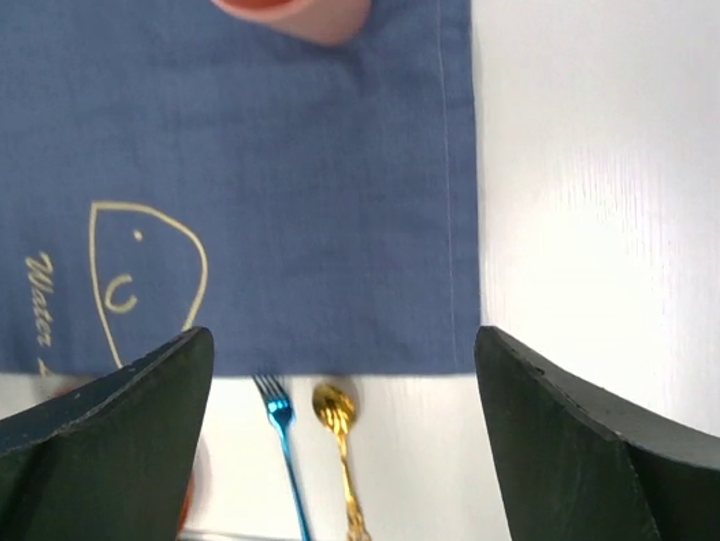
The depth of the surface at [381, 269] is 405 mm.
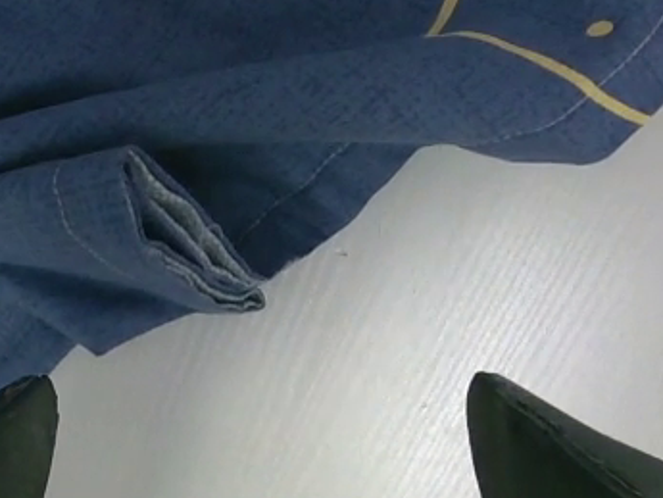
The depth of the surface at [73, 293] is 244 mm.
